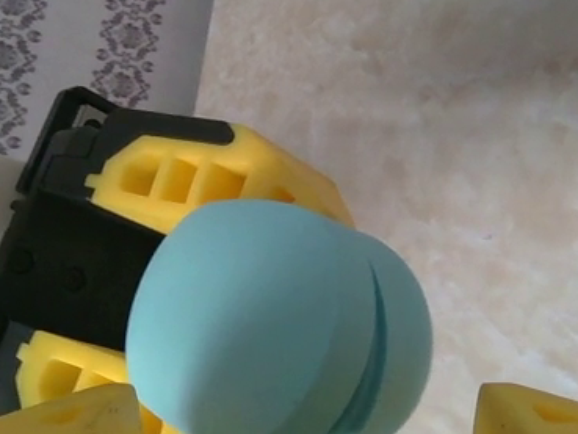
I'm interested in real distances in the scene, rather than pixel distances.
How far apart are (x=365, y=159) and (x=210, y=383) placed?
37.4 centimetres

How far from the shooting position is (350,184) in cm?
46.7

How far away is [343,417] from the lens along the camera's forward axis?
0.10m

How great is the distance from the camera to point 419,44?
0.42m

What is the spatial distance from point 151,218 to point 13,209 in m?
0.05

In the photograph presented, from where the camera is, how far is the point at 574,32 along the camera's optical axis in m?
0.33

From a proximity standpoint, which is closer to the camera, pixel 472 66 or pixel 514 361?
pixel 514 361

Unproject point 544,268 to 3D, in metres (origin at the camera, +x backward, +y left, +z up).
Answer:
(-0.326, -0.136, -0.027)

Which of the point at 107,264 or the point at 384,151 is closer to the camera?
the point at 107,264

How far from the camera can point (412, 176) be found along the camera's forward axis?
41.5 cm

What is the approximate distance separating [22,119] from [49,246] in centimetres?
57.9

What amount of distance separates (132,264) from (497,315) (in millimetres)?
238

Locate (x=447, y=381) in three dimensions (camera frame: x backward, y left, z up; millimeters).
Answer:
(-371, -95, -98)

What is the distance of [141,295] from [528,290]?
0.27m

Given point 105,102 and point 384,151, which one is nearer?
point 105,102

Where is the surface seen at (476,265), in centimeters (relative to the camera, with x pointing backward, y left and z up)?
(-36.3, -11.1, -2.8)

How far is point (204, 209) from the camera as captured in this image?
0.370 feet

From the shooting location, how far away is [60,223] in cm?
16.6

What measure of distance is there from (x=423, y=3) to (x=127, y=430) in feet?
1.30

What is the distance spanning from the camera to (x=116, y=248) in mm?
177

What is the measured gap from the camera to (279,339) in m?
0.09

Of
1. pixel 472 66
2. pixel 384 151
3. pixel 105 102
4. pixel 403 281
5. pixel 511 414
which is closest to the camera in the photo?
pixel 511 414

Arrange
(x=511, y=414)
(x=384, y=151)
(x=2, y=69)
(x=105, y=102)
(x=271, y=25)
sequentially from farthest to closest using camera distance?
(x=2, y=69) → (x=271, y=25) → (x=384, y=151) → (x=105, y=102) → (x=511, y=414)
